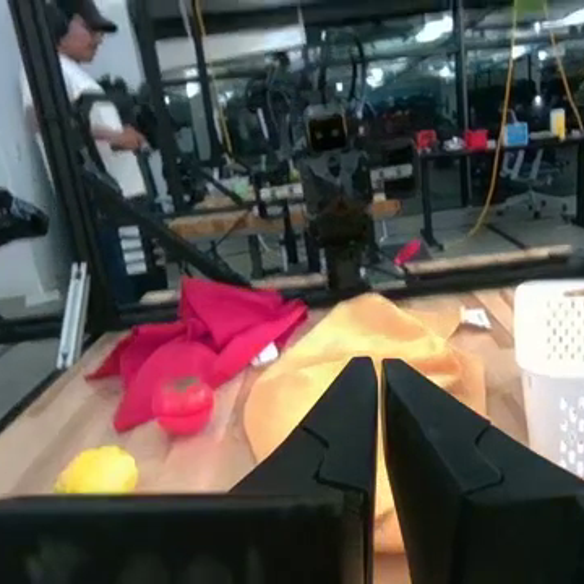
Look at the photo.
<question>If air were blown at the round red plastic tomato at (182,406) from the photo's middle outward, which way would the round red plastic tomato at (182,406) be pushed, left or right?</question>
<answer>left</answer>
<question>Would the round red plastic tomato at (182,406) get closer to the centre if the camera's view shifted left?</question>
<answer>yes</answer>
